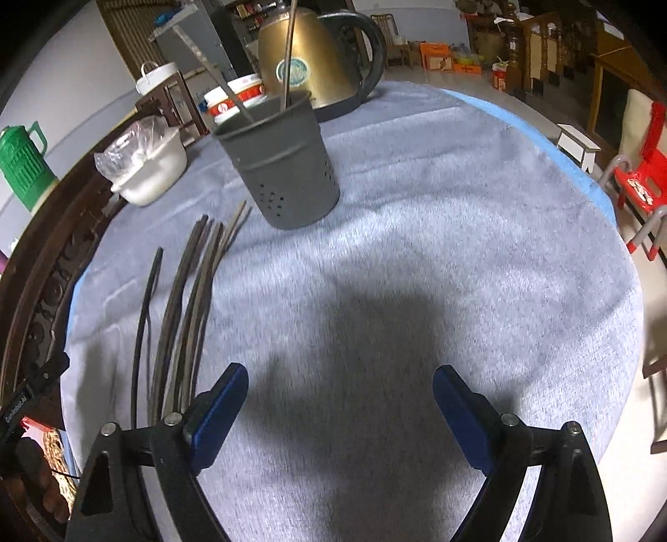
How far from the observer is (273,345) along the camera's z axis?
15.9 cm

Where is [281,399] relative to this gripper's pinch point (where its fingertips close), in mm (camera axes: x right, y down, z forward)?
(-33, 25, 11)

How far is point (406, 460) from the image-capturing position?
0.108m

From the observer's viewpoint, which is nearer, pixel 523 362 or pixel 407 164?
pixel 523 362

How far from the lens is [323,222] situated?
0.664 feet

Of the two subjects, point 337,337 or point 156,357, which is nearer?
point 337,337

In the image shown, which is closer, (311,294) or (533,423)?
(533,423)

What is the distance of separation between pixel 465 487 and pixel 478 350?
7.7cm

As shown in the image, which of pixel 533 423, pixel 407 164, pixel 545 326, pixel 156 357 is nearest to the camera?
pixel 533 423

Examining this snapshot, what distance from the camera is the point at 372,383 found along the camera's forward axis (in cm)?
13.3

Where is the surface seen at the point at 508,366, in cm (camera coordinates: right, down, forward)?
(9.7, 4.1, 11.7)

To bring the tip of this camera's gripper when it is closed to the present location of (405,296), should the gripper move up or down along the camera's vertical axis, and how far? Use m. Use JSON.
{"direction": "up", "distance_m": 0.035}

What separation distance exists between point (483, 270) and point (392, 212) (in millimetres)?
82

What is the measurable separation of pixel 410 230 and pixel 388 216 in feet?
0.073

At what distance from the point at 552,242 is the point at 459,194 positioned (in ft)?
0.289

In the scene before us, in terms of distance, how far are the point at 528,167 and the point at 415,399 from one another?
251 millimetres

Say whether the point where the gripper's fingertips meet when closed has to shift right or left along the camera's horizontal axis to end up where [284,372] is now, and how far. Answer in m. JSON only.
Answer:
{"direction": "left", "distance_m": 0.032}

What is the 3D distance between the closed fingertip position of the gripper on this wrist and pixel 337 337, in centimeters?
2.5

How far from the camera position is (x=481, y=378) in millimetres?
119

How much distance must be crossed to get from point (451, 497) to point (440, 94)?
537 millimetres

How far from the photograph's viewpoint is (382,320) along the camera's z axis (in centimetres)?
15.0

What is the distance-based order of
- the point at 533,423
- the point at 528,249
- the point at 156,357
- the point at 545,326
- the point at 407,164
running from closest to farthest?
the point at 533,423, the point at 545,326, the point at 528,249, the point at 156,357, the point at 407,164

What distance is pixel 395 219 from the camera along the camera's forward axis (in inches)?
7.32

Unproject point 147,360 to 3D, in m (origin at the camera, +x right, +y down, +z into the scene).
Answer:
(-0.170, 0.060, 0.181)

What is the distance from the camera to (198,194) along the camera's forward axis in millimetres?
312

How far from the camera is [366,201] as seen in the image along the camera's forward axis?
0.673ft

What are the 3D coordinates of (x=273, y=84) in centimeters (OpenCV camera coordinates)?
(-9.7, -32.7, 29.1)
